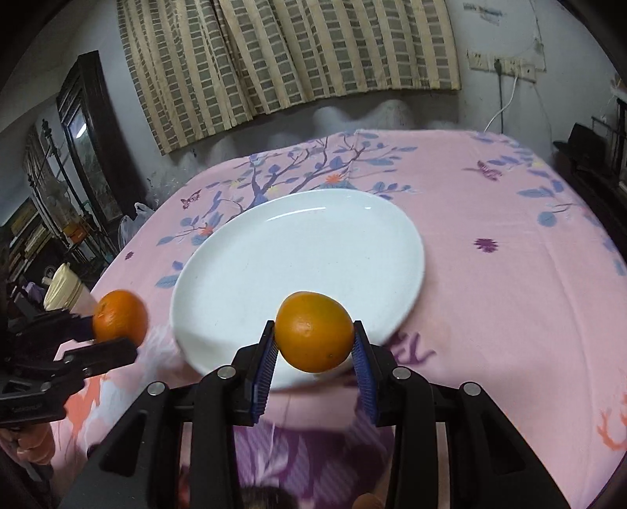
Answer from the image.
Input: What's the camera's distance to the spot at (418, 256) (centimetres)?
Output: Along the camera's viewing axis, the spot at (418, 256) is 18.3cm out.
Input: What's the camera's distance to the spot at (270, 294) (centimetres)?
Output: Along the camera's viewing axis, the spot at (270, 294) is 23.6cm out.
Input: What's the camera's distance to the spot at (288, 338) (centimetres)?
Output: Along the camera's viewing axis, the spot at (288, 338) is 10.1cm out.
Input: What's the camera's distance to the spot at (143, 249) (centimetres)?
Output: Along the camera's viewing axis, the spot at (143, 249) is 40.3cm out.
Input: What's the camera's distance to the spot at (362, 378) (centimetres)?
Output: Along the camera's viewing axis, the spot at (362, 378) is 8.9cm out.
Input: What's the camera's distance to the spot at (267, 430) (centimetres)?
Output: Along the camera's viewing axis, the spot at (267, 430) is 14.2cm out.
